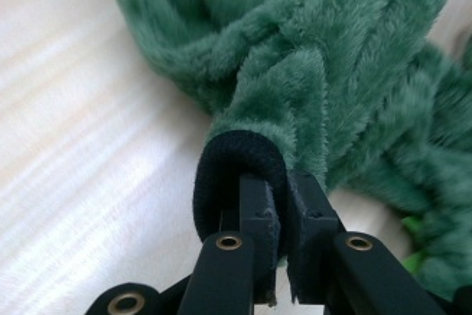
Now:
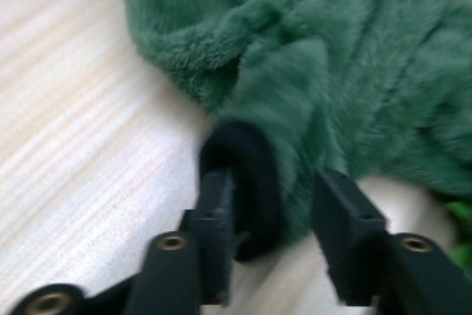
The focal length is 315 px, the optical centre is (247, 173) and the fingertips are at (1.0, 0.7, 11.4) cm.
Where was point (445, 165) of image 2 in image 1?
[401, 185]
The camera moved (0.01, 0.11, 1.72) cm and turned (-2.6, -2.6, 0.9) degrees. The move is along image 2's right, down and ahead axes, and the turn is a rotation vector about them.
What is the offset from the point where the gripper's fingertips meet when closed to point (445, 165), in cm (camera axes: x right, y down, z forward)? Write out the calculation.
Match in image 1: (401, 185)
Lens distortion: small
Corrected for the turn = (401, 185) rotated by (2.6, 2.6, -0.9) degrees = (419, 168)
Disparity in x = 419 - 445 = -26 px
Pixels from centre = 419 - 247 = 172 px
Depth = (focal length * move right - pixels from centre * move ahead) / disparity = (315 * 0.01 - 172 * 1.72) / (-26) = (3.15 - 295.84) / (-26) = -292.69 / (-26) = 11.3 cm
Right of the camera = (x - centre x) * depth / focal length = (445 - 247) * 11.3 / 315 = 7.1 cm
Down from the camera = (y - centre y) * depth / focal length = (165 - 173) * 11.3 / 315 = -0.3 cm
Offset = (right, down, depth) - fingertips = (7.1, -0.3, 11.3) - (1.0, 0.7, 11.4) = (6.1, -1.0, -0.1) cm
Between the fingers? no
